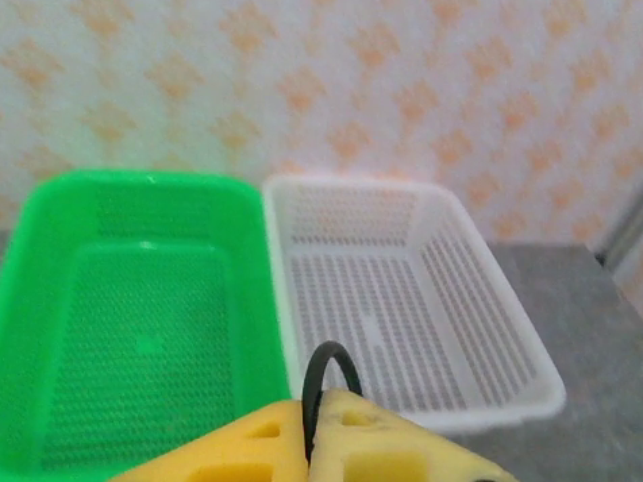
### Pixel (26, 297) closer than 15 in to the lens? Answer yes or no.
no

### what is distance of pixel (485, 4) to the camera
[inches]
22.7

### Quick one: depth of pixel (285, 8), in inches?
21.3

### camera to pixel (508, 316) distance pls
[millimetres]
578

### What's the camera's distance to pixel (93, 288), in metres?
0.607

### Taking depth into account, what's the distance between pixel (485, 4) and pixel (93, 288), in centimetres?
54.3

